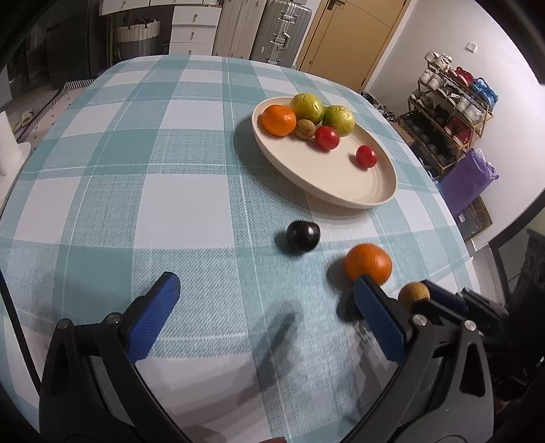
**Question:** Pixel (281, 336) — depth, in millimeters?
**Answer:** 124 millimetres

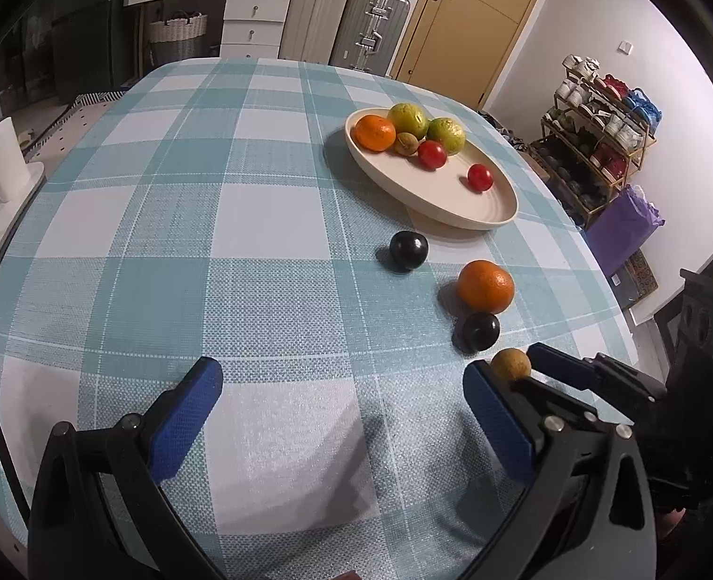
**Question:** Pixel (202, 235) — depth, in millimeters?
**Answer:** 165 millimetres

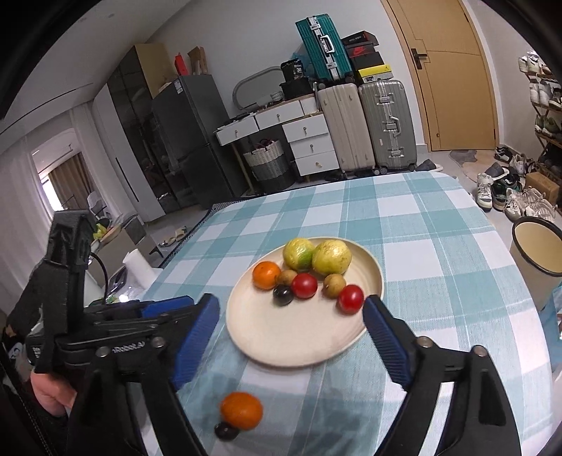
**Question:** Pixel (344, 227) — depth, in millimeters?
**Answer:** 367 millimetres

